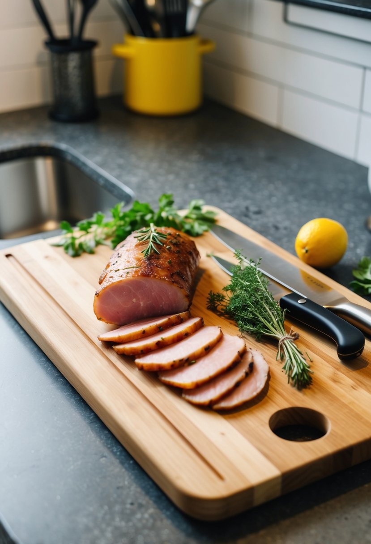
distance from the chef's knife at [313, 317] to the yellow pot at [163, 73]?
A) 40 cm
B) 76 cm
B

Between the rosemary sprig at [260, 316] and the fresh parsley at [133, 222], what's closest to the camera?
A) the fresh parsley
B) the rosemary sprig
B

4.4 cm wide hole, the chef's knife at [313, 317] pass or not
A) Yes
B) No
A

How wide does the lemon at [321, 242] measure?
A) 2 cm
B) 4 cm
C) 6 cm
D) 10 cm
C

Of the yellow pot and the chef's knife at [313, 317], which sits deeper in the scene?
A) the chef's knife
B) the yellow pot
B

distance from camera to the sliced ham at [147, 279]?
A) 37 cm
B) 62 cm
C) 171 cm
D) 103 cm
D

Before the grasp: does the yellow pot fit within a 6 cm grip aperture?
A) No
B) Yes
A

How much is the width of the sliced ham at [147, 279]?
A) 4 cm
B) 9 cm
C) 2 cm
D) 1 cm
B

